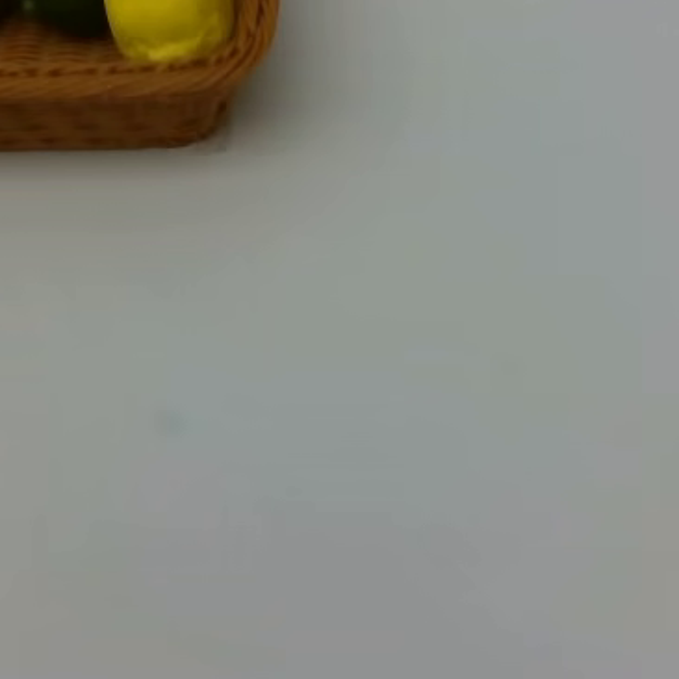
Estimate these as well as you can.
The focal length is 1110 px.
Q1. how far forward must the claw go to be level with the orange-tan basket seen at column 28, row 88
A1. 36.6 centimetres

Q2. left or right of the jaws: the orange-tan basket
A2. Left

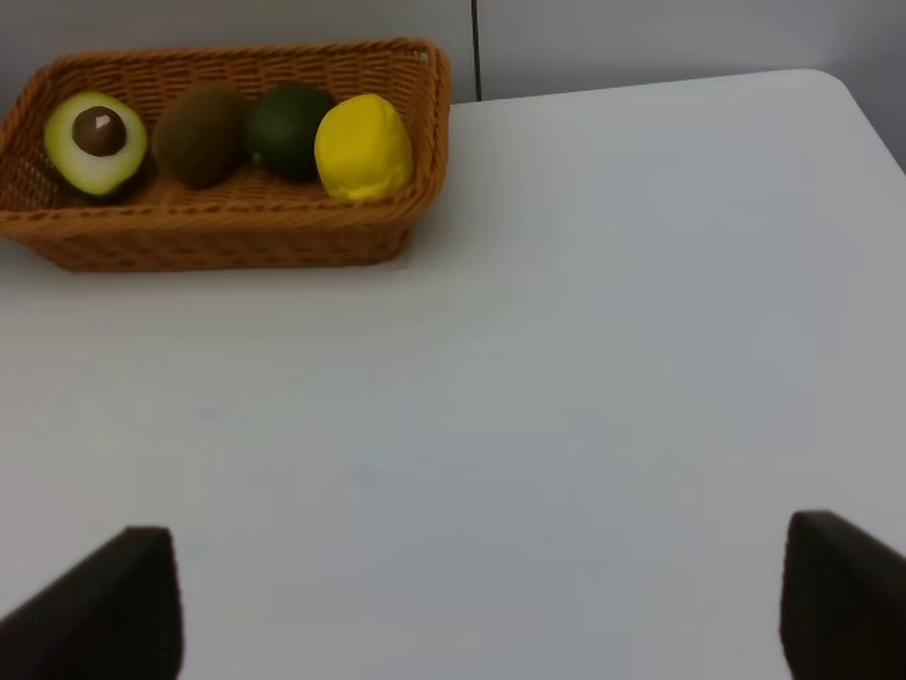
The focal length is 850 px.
Q3. how far forward must the claw go to be level with the orange-tan basket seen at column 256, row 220
A3. 36.6 centimetres

Q4. left or right of the jaws: the orange-tan basket
A4. Left

